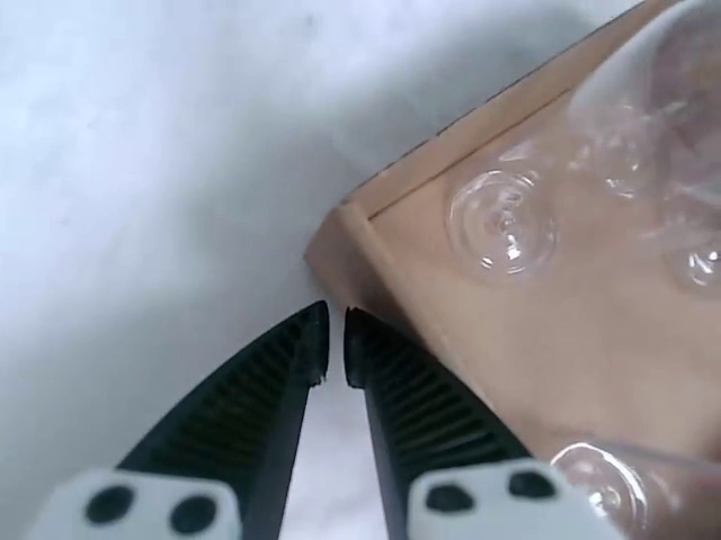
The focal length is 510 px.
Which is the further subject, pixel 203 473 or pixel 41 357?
pixel 41 357

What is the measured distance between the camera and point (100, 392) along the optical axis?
15.0 cm

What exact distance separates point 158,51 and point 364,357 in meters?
0.126

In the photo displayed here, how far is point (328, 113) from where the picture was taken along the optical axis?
0.182 meters

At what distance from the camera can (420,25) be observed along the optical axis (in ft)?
0.663

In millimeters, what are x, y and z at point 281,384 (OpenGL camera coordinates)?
(-19, -24, -106)

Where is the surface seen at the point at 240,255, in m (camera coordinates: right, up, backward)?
(-0.042, 0.005, -0.163)

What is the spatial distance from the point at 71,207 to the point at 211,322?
5.4 cm

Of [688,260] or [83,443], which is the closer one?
[83,443]

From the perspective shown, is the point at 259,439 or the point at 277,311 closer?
the point at 259,439

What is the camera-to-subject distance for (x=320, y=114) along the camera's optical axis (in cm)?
18.1

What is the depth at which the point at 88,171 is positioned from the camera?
0.158m

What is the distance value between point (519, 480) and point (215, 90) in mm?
152

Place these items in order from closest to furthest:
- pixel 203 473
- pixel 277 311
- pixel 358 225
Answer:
1. pixel 203 473
2. pixel 358 225
3. pixel 277 311

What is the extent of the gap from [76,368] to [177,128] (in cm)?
8.0

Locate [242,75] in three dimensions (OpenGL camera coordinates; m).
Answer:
(-0.044, 0.067, -0.176)

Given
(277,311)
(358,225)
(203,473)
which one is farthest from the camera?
(277,311)

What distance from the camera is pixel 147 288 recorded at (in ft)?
0.509

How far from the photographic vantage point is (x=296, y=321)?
129 mm

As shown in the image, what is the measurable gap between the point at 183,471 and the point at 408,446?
0.125 ft

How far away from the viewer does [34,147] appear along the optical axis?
0.156 meters

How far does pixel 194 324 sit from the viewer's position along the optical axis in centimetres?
15.6
